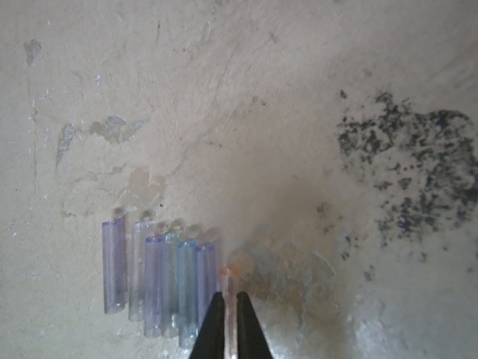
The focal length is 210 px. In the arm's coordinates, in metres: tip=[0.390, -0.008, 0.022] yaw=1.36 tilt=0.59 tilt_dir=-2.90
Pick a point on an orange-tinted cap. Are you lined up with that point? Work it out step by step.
Orange-tinted cap: at (229, 280)
Spot straight below the gripper: (236, 294)
Gap right in the image ~ -0.003 m
Gap up in the image ~ 0.006 m
Image right, in the arm's axes = (cos(yaw), sin(yaw)) = (cos(1.36), sin(1.36)) = (0.209, 0.978)
Image up, in the arm's axes = (-sin(yaw), cos(yaw)) = (-0.978, 0.209)
Move = gap right * image right + gap up * image up = -0.003 * (0.209, 0.978) + 0.006 * (-0.978, 0.209) = (-0.006, -0.002) m
Target = tip + move = (0.390, -0.008) + (-0.006, -0.002) = (0.384, -0.010) m
Length of the move = sqrt((-0.006)**2 + (-0.002)**2) = 0.006 m
Lined up (within 0.02 m)? 0.006 < 0.02, so yes
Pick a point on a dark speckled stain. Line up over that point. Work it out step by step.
Dark speckled stain: at (413, 165)
Spot straight below the gripper: (236, 294)
Gap right in the image ~ 0.075 m
Gap up in the image ~ 0.057 m
Image right, in the arm's axes = (cos(yaw), sin(yaw)) = (cos(1.36), sin(1.36)) = (0.209, 0.978)
Image up, in the arm's axes = (-sin(yaw), cos(yaw)) = (-0.978, 0.209)
Move = gap right * image right + gap up * image up = 0.075 * (0.209, 0.978) + 0.057 * (-0.978, 0.209) = (-0.040, 0.085) m
Target = tip + move = (0.390, -0.008) + (-0.040, 0.085) = (0.350, 0.077) m
Length of the move = sqrt((-0.040)**2 + 0.085**2) = 0.094 m
Lined up already (within 0.02 m)? 0.094 >= 0.02, so no
